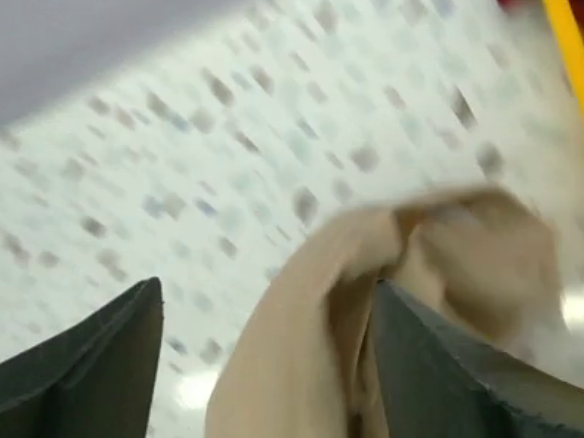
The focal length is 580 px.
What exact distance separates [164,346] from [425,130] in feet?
0.890

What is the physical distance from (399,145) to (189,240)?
19.2 centimetres

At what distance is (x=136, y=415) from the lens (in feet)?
0.395

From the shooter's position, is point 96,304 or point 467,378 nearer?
point 467,378

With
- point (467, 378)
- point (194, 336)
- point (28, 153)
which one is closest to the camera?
point (467, 378)

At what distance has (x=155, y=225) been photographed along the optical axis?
51.5cm

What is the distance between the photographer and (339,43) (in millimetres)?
479

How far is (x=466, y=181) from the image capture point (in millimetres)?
411

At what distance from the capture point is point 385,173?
437 mm

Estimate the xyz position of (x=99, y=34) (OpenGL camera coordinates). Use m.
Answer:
(-0.189, 0.180, -0.564)

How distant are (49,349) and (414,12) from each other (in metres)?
0.428

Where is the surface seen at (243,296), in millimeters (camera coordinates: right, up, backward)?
(-39, -62, -462)

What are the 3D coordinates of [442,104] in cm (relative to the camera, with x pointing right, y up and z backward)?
(11.0, 8.4, -43.1)

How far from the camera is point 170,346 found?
0.480 metres

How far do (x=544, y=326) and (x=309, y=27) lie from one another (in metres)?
0.299

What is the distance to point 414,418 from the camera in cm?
11.0

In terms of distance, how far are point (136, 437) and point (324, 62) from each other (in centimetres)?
40.4

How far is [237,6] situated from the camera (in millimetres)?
535

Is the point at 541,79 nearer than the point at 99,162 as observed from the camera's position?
Yes

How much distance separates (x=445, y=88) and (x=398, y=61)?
4.5 centimetres

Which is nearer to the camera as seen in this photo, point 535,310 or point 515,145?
point 535,310

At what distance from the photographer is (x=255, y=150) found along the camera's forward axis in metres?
0.489

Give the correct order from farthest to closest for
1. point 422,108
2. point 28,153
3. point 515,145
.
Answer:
1. point 28,153
2. point 422,108
3. point 515,145
